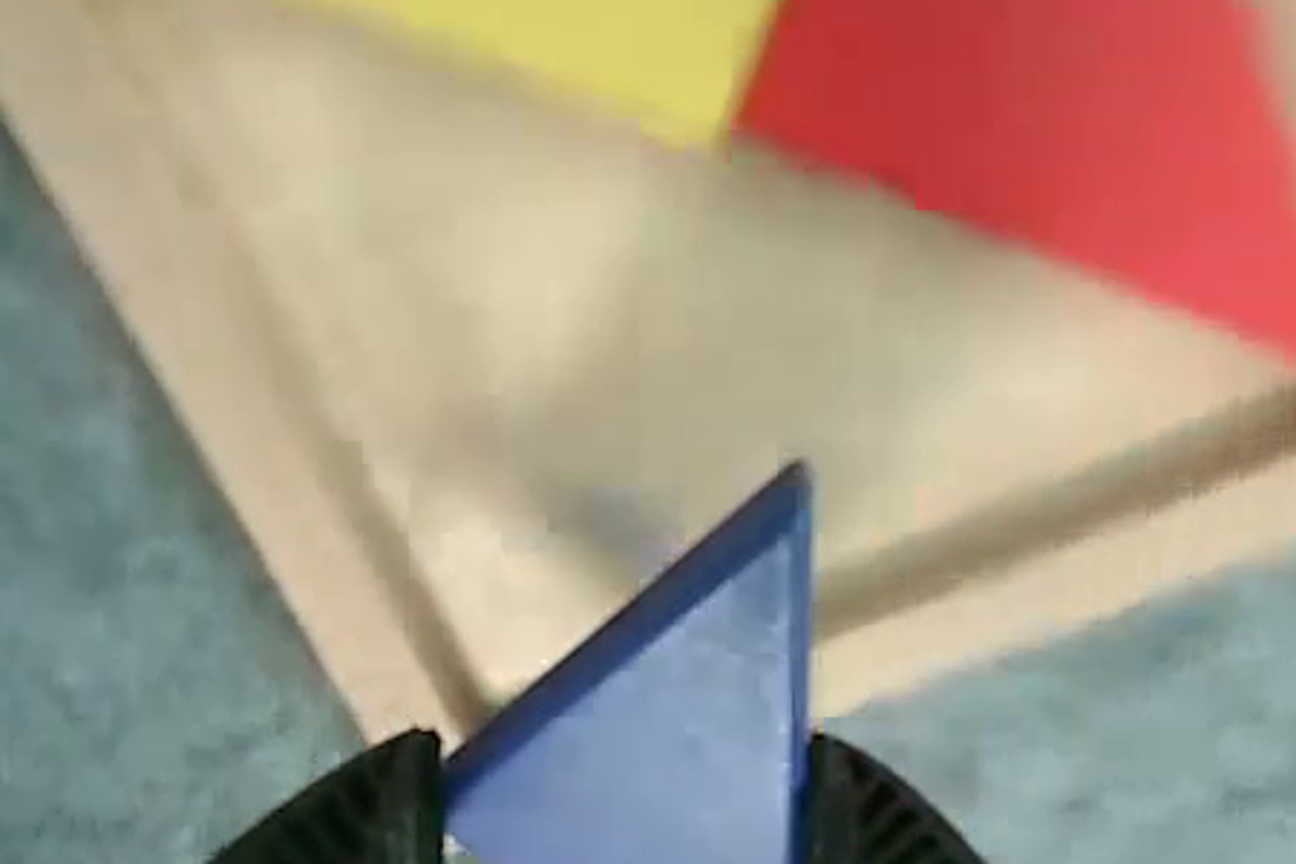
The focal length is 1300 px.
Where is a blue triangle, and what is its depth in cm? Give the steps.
Pixel: (635, 790)
Opposite edges: (447, 766), (801, 776)
Apparent size = √((801 − 447)² + (776 − 766)²) = 354 px
Actual size ≈ 3.2 cm
Depth = focal length × actual size ÷ apparent size = 1300 × 3.2 ÷ 354 = 11.8 cm
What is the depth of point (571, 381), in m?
0.140
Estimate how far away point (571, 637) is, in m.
0.150
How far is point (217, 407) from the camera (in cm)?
13.3
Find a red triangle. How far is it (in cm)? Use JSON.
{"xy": [1018, 41], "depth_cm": 12.1}
